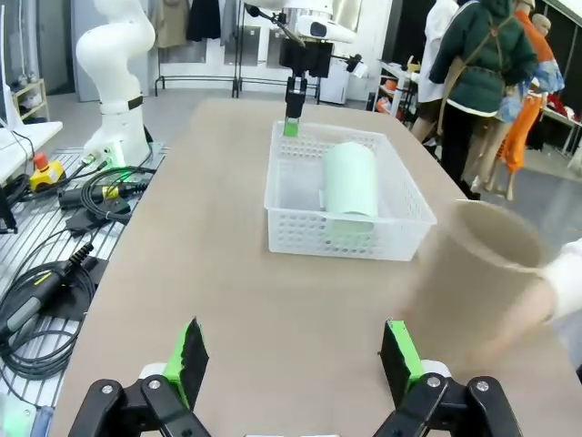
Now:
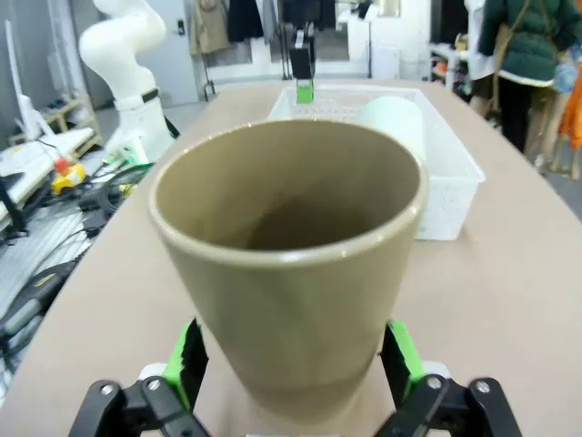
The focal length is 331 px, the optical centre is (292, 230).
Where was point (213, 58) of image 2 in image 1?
[167, 53]
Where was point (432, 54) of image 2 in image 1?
[383, 70]
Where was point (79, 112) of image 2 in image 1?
[33, 96]
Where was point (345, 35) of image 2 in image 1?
hidden
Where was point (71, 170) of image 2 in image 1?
[49, 166]
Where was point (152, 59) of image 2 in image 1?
hidden
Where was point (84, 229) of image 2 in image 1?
[68, 228]
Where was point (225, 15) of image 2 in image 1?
[186, 13]
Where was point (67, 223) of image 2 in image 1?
[47, 220]
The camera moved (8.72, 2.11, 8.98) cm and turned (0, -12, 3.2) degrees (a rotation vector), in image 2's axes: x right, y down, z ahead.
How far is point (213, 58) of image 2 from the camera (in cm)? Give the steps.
In image 1: (167, 53)
Lens distortion: too large to triangulate
Depth ≈ 345.6 cm
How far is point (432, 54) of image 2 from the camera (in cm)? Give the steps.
In image 1: (383, 70)
Lens distortion: too large to triangulate
Depth ≈ 267.1 cm
